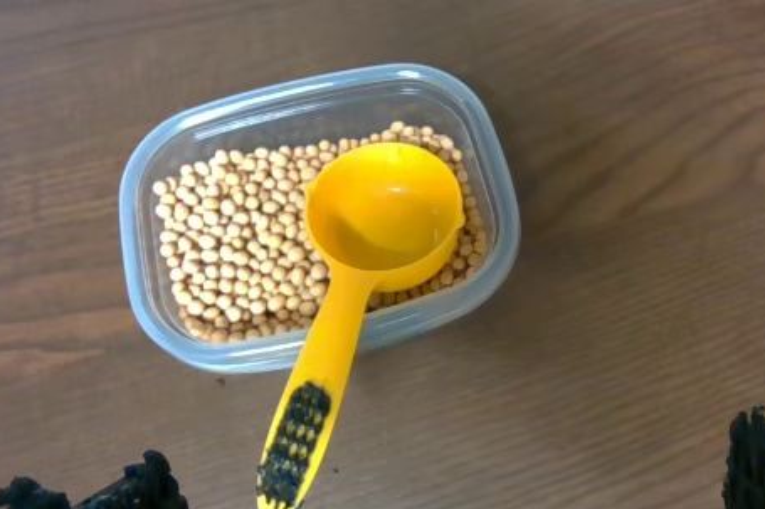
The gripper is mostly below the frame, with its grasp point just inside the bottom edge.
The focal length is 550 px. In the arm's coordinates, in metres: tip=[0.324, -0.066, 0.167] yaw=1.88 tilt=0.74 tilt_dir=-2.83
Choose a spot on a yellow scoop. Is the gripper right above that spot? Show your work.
Yellow scoop: pixel (382, 195)
Going straight down, the gripper lands at: (434, 486)
Error right in the picture ≈ -0.024 m
Error up in the picture ≈ 0.125 m
Picture right, in the arm's axes = (cos(yaw), sin(yaw)) = (cos(1.88), sin(1.88)) = (-0.304, 0.953)
Picture up, in the arm's axes = (-sin(yaw), cos(yaw)) = (-0.953, -0.304)
Move = error right * picture right + error up * picture up = -0.024 * (-0.304, 0.953) + 0.125 * (-0.953, -0.304) = (-0.112, -0.061) m
New position = tip + move = (0.324, -0.066) + (-0.112, -0.061) = (0.212, -0.127) m
Length of the move = sqrt((-0.112)^2 + (-0.061)^2) = 0.128 m
Lined up (within 0.02 m)? 0.128 >= 0.02, so no
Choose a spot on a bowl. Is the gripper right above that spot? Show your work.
Bowl: pixel (345, 103)
Going straight down, the gripper lands at: (434, 486)
Error right in the picture ≈ -0.042 m
Error up in the picture ≈ 0.165 m
Picture right, in the arm's axes = (cos(yaw), sin(yaw)) = (cos(1.88), sin(1.88)) = (-0.304, 0.953)
Picture up, in the arm's axes = (-sin(yaw), cos(yaw)) = (-0.953, -0.304)
Move = error right * picture right + error up * picture up = -0.042 * (-0.304, 0.953) + 0.165 * (-0.953, -0.304) = (-0.144, -0.090) m
New position = tip + move = (0.324, -0.066) + (-0.144, -0.090) = (0.180, -0.156) m
Length of the move = sqrt((-0.144)^2 + (-0.090)^2) = 0.170 m
Lined up (within 0.02 m)? 0.170 >= 0.02, so no
